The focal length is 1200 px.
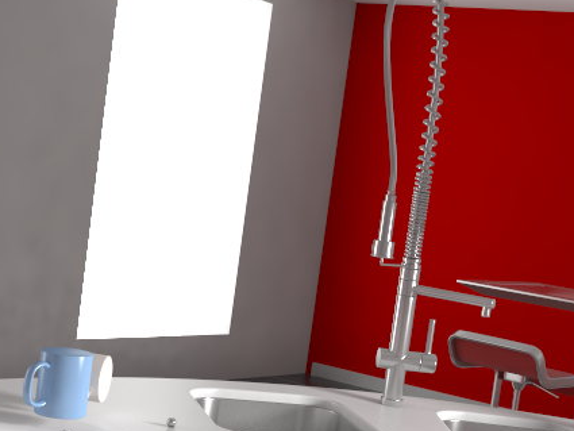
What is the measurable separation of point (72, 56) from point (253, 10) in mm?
1673

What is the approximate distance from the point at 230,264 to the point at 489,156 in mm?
1803

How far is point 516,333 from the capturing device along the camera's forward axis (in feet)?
24.5

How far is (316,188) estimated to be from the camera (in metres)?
8.26

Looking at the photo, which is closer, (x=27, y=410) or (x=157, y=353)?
(x=27, y=410)

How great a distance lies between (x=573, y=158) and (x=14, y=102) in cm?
333

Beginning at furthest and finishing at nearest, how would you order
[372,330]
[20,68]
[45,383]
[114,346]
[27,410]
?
[372,330], [114,346], [20,68], [27,410], [45,383]

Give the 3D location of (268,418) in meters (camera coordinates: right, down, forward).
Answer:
(-0.04, 0.42, 2.46)

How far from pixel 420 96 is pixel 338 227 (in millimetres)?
1080

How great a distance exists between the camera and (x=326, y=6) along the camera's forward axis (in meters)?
8.09

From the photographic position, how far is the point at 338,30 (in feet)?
27.0

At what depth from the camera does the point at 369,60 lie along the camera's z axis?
8265 mm

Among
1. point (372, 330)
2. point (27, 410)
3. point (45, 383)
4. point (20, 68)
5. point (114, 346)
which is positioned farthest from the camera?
point (372, 330)

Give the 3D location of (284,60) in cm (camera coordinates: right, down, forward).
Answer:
(-1, -99, 780)

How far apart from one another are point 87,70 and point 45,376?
477cm

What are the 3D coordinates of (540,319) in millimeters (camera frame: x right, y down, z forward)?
(1587, 648, 7369)

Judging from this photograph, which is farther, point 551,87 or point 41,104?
point 551,87

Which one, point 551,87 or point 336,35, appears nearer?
point 551,87

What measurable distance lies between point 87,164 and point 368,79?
243 centimetres

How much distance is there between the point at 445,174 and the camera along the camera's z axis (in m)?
7.85

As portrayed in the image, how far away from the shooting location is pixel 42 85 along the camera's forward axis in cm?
627

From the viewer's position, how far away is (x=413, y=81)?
26.4 ft

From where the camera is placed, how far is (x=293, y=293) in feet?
26.9
